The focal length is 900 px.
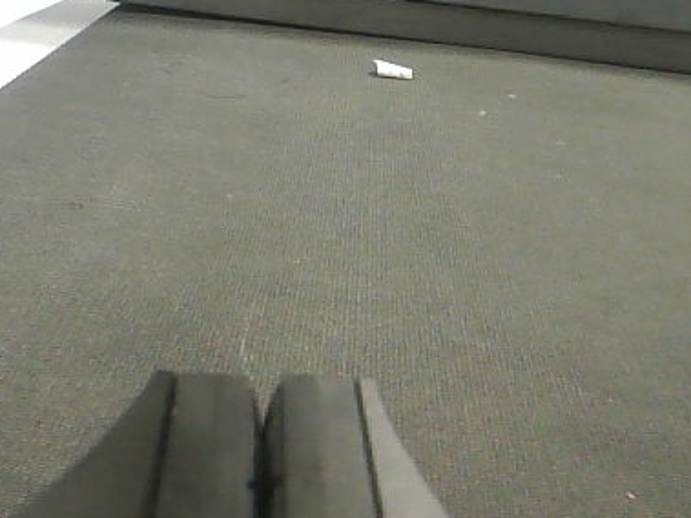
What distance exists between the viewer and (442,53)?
92.5cm

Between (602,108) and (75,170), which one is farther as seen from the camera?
(602,108)

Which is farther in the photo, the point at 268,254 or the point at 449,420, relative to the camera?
the point at 268,254

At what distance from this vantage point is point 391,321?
0.424 m

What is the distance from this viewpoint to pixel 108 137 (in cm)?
60.4

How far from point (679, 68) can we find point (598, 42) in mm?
85

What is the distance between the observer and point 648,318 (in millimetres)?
465

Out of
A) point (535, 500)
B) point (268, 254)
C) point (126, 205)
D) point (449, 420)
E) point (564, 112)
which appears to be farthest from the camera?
point (564, 112)

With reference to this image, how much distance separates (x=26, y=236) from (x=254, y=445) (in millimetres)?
387

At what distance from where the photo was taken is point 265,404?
35.3 cm

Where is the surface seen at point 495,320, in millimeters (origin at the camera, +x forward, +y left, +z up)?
(440, -70, -29)

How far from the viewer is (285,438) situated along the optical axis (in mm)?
100

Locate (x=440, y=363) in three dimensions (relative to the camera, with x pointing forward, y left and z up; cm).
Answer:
(39.5, -4.0, -4.5)

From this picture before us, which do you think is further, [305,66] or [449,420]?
[305,66]

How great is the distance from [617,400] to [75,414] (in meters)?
0.221

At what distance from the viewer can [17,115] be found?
62.7 centimetres

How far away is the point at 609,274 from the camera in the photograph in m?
0.505

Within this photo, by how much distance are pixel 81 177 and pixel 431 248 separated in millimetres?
215

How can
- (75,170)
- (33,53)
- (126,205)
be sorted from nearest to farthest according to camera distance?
(126,205)
(75,170)
(33,53)

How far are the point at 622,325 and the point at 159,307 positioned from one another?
0.223m

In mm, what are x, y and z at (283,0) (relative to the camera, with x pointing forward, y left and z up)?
(946, 65, 273)

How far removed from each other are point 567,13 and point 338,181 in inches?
18.69

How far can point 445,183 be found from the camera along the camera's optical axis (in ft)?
1.970
